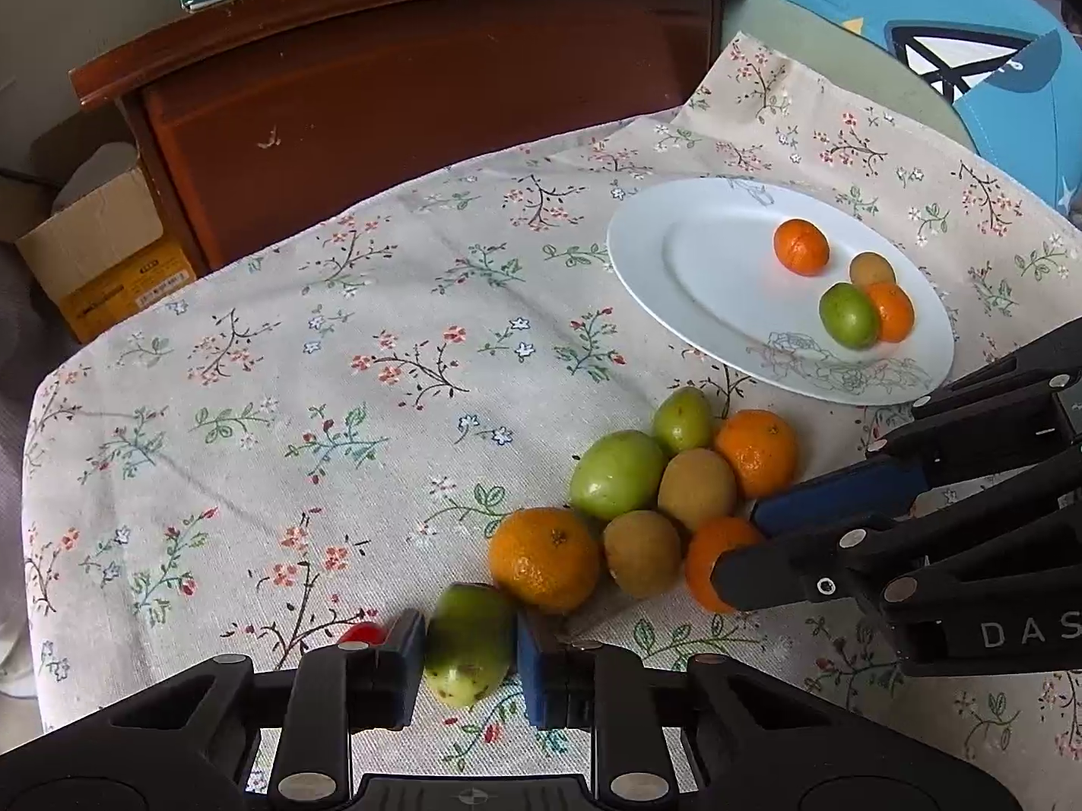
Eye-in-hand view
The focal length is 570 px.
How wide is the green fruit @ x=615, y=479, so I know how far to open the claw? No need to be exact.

About 3 centimeters.

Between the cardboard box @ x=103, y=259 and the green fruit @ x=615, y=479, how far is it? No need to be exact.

Just about 44 centimeters.

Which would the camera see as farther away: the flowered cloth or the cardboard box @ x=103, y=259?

The cardboard box sits farther back.

